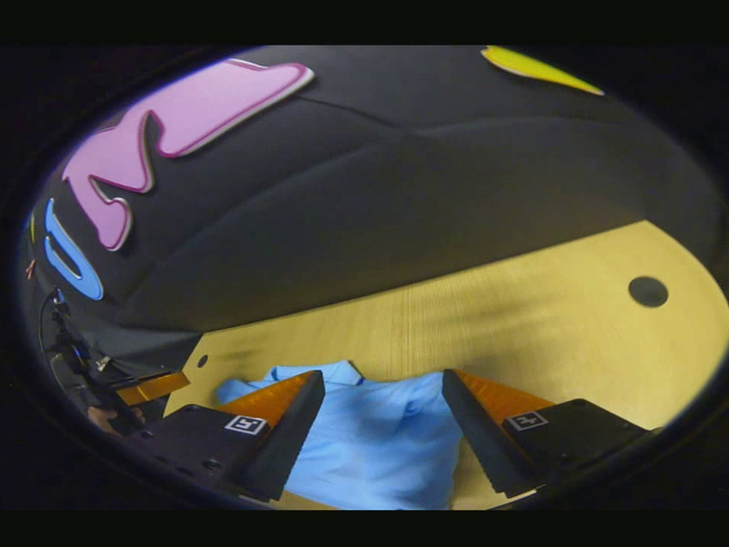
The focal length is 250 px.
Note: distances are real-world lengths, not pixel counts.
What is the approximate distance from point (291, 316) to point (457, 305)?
36.8 centimetres

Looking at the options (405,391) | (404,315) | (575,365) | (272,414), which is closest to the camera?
(272,414)

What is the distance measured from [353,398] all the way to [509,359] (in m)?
0.197

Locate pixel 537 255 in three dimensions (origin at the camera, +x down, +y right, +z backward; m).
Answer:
(-0.035, 0.279, -0.321)

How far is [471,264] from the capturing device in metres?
0.357

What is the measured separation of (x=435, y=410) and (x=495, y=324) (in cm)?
14.4

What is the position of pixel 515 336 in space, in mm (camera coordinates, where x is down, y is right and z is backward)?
(86, 182, -244)

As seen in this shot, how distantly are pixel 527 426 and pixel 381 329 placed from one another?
320 mm

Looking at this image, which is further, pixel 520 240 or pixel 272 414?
pixel 520 240

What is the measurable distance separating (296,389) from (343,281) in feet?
0.893

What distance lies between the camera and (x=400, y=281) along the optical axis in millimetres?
390

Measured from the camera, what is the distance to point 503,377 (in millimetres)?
211

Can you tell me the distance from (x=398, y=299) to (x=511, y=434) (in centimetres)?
34.7

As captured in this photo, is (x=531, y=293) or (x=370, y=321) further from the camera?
(x=370, y=321)

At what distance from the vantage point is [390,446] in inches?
7.92

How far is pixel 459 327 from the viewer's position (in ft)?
0.985

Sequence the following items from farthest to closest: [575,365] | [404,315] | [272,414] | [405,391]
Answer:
[404,315] → [405,391] → [575,365] → [272,414]

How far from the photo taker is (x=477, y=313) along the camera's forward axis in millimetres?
303

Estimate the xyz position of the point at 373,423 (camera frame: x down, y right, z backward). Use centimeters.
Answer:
(19.7, 0.7, -23.2)

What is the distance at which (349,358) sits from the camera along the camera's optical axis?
355 millimetres

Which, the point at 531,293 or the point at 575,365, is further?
the point at 531,293

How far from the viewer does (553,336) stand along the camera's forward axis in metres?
0.210

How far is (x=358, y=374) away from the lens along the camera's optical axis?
0.316 meters
